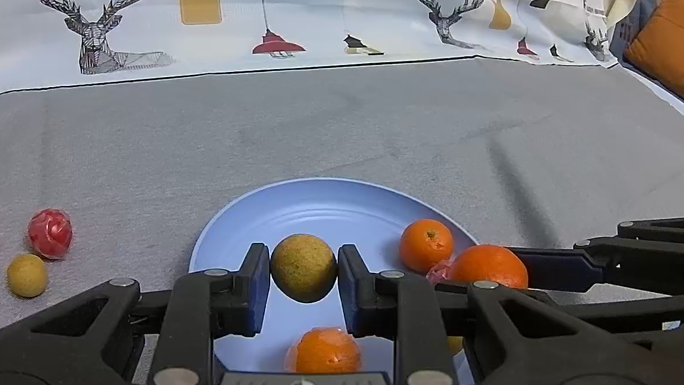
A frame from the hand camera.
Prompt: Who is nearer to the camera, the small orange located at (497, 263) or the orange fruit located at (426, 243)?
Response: The small orange

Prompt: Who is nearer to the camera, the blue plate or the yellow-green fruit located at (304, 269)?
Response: The yellow-green fruit

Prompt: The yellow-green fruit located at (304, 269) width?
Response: 2.3 centimeters

